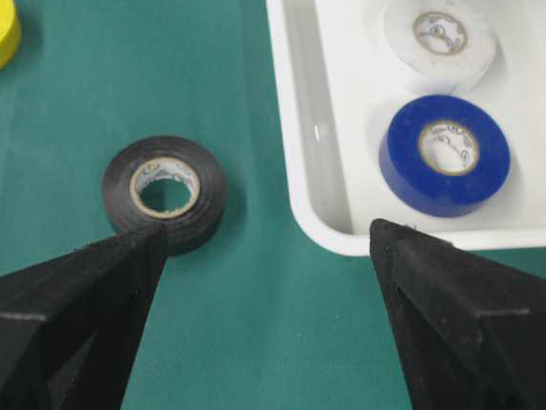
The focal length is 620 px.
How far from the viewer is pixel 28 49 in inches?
15.35

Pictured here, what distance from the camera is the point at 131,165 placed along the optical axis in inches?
13.33

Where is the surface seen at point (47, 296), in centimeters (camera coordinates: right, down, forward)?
(-3.6, 1.5, 9.9)

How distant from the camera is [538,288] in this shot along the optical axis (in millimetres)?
99

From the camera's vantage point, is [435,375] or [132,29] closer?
[435,375]

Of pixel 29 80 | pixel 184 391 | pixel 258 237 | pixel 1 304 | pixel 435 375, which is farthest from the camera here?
pixel 29 80

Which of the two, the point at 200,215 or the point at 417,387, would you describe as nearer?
the point at 417,387

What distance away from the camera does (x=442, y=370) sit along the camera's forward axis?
0.12m

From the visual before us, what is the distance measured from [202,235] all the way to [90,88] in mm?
125

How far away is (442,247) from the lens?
0.12 metres

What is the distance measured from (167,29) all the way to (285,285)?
190 mm

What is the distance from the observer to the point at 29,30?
39.6 centimetres

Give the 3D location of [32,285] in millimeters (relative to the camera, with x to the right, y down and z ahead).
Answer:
(-40, 13, 103)

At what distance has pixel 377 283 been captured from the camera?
344 millimetres

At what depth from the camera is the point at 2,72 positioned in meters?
0.38

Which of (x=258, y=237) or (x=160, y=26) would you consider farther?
(x=160, y=26)

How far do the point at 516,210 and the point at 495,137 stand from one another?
46mm

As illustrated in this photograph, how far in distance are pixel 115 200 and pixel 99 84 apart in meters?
0.09

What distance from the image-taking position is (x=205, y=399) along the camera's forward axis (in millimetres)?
306

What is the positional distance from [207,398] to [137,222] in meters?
0.10

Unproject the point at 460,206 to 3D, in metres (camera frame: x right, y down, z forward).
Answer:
(0.106, 0.001, 0.350)

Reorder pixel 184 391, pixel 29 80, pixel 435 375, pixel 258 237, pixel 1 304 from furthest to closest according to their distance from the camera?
pixel 29 80
pixel 258 237
pixel 184 391
pixel 435 375
pixel 1 304

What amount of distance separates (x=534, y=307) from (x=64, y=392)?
84mm
